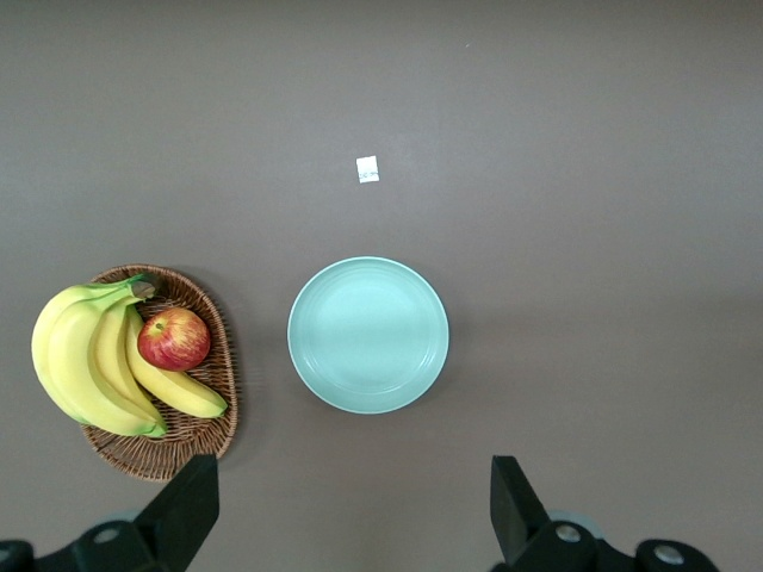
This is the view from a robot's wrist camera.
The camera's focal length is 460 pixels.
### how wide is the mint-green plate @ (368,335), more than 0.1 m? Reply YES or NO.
YES

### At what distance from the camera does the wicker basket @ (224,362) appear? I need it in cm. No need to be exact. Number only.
58

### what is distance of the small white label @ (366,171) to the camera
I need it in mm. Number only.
564

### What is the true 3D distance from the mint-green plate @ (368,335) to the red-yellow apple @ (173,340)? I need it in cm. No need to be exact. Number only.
23

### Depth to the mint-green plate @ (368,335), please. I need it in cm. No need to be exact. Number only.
59

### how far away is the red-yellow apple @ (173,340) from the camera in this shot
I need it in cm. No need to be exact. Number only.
52

